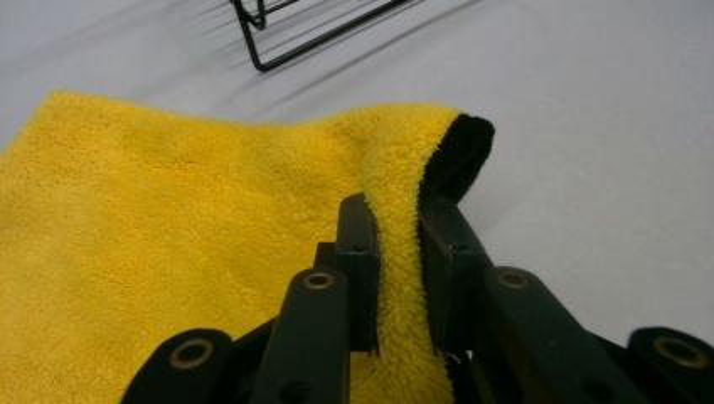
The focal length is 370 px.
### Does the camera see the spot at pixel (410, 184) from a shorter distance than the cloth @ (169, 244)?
yes

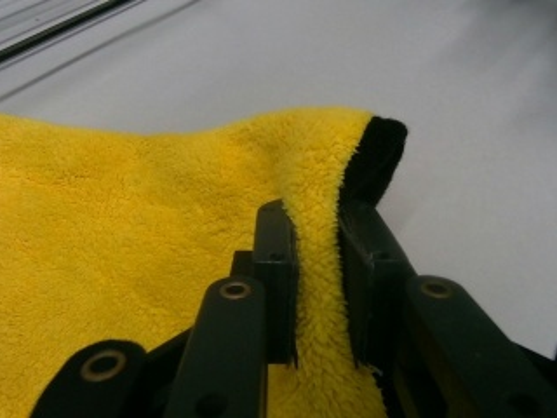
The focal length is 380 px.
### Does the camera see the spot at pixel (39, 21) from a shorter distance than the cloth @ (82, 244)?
no

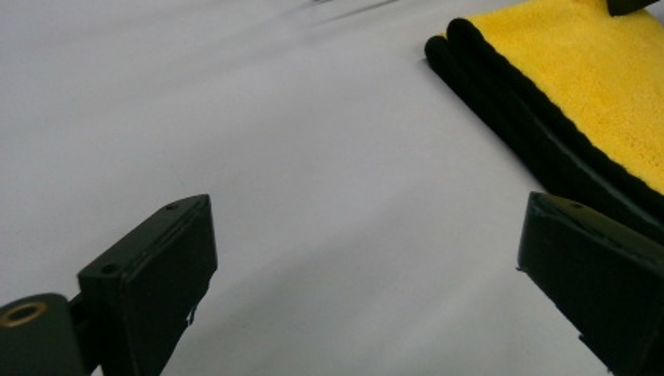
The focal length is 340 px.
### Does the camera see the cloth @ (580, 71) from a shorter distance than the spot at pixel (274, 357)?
no

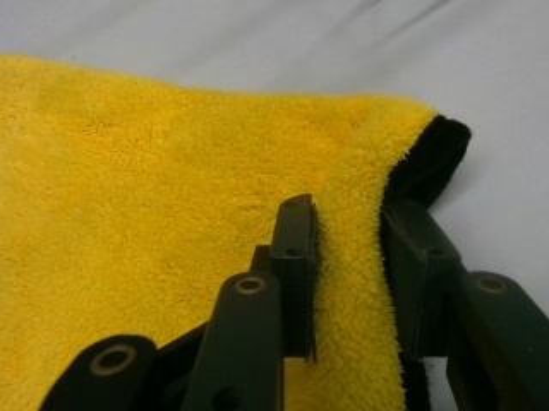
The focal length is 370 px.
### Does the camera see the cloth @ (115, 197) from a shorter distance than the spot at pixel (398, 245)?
no

